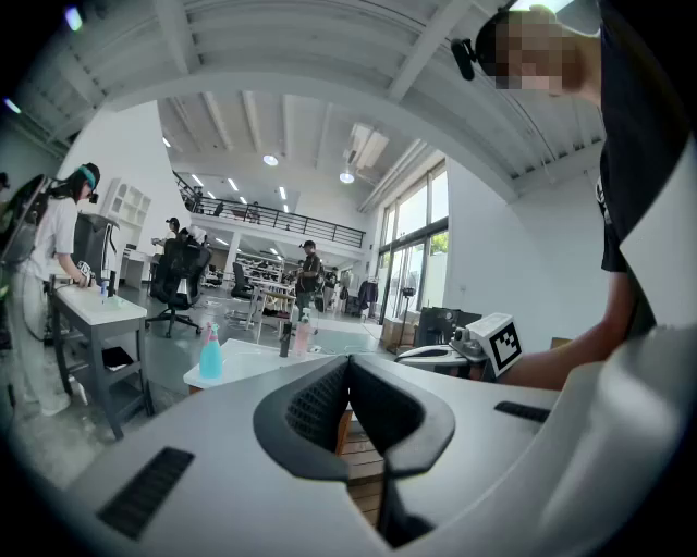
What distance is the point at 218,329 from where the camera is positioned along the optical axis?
6.277ft

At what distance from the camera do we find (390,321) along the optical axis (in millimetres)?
3210

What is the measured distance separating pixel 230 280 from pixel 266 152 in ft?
18.818

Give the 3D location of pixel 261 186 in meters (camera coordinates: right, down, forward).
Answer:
(-4.001, -4.193, 6.595)

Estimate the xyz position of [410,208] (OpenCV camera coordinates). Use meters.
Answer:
(2.012, -2.248, 5.000)

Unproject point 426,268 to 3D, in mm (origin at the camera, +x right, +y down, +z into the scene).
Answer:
(1914, -215, 3841)

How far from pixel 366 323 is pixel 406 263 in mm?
2185

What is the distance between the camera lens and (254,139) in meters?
4.963

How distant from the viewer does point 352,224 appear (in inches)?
287.96

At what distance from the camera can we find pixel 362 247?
740.2cm

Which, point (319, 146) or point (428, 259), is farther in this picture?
point (319, 146)

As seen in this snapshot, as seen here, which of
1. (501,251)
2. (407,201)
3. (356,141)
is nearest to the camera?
(501,251)

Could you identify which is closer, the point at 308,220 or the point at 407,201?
the point at 407,201

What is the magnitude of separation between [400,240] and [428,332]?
3.550m

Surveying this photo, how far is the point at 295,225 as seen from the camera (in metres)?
6.664

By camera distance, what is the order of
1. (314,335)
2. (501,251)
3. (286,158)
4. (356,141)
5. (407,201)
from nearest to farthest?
1. (501,251)
2. (314,335)
3. (356,141)
4. (407,201)
5. (286,158)

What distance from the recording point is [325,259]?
7.242m

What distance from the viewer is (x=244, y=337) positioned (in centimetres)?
192.8

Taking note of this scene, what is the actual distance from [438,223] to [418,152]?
206.3 cm

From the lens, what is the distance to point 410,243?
15.134ft

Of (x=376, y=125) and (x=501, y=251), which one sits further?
(x=376, y=125)

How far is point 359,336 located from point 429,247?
2.732 m

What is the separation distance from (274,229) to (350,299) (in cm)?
412.9
